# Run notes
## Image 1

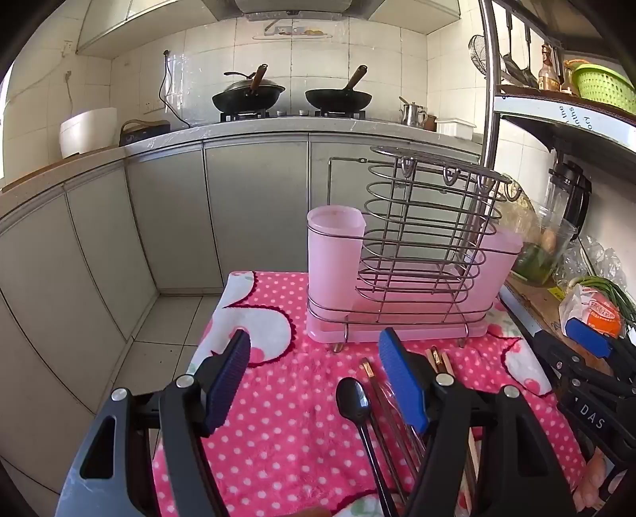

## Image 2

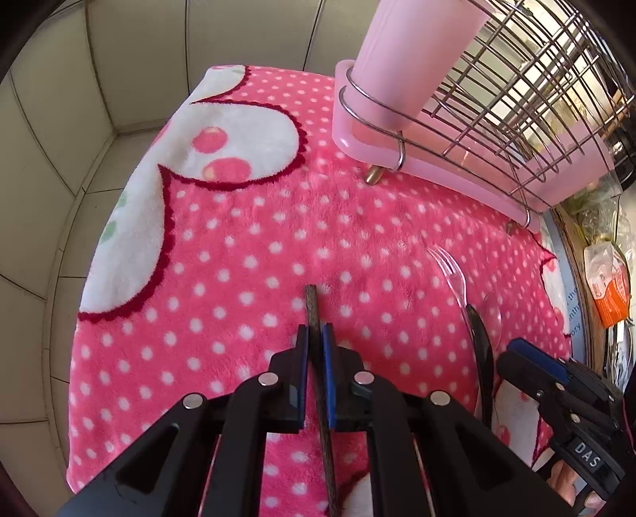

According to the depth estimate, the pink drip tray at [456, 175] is 0.166m from the camera.
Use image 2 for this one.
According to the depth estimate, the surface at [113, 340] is 0.098m from the camera.
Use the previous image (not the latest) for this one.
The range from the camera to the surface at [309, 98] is 0.943m.
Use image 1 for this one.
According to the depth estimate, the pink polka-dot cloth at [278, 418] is 0.224m from the camera.
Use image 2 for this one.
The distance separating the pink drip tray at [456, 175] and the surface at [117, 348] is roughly 0.264m.
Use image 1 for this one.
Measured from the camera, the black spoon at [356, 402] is 0.229m away.
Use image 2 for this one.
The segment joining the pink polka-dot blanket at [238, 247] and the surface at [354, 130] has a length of 0.113m.
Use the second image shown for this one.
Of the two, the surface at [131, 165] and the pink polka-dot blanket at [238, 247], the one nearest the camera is the pink polka-dot blanket at [238, 247].
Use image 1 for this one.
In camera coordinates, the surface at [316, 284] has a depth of 0.290m.
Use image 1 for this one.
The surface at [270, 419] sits 0.222m from the camera.
